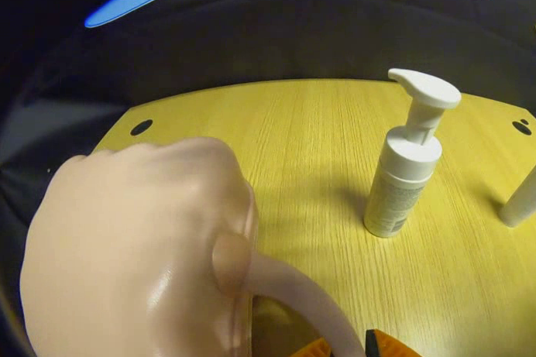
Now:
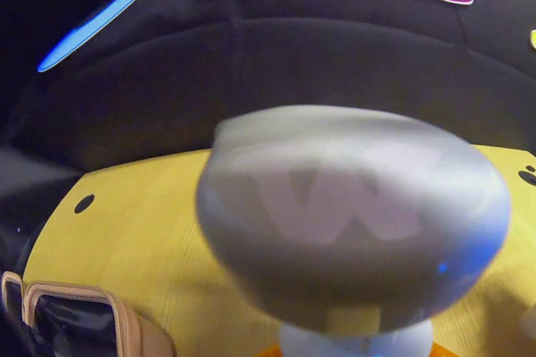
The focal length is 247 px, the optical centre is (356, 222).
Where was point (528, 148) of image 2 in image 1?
[526, 106]
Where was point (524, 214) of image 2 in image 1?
[512, 154]
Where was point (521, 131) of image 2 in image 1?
[522, 93]
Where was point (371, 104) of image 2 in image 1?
[401, 61]
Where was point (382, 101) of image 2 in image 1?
[410, 59]
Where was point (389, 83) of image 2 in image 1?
[418, 47]
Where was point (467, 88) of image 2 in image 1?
[478, 56]
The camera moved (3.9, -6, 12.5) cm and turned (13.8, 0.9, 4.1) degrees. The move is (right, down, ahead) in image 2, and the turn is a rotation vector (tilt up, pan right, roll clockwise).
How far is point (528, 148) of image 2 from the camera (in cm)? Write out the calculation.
Same point in image 1: (526, 106)
Lens distortion: too large to triangulate
Estimated depth ≈ 48.4 cm
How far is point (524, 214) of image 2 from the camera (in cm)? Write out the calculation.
Same point in image 1: (512, 154)
Lens distortion: too large to triangulate
Estimated depth ≈ 31.7 cm
